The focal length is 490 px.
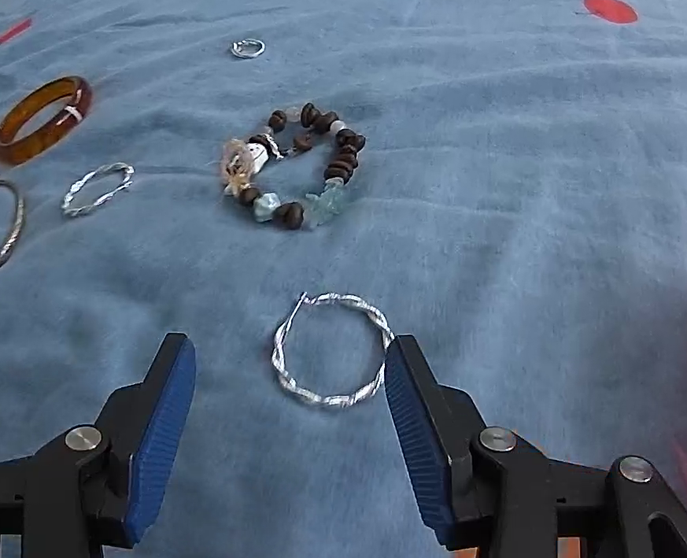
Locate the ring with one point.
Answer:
(247,46)

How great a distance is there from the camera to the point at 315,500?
12.7 centimetres

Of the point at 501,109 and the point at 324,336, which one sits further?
the point at 501,109

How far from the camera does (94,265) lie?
0.597 feet

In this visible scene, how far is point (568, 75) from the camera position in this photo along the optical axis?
0.228 metres

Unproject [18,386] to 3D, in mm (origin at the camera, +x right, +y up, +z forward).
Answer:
(-123, -46, 154)

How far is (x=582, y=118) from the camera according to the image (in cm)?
20.8

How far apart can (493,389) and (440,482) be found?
0.072 metres

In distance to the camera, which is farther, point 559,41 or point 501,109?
point 559,41

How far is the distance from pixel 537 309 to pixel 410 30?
197 mm

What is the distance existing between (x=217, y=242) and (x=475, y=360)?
0.105 m

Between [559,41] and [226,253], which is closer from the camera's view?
[226,253]

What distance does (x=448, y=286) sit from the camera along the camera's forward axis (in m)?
0.164

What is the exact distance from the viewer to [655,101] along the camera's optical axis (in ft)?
0.696

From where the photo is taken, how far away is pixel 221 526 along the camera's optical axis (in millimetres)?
124

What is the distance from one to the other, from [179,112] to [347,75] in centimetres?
9.1

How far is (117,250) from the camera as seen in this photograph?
0.185 metres

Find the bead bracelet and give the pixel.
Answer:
(294,171)

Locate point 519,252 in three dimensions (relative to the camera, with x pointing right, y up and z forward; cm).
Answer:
(6.4, 0.8, 16.9)
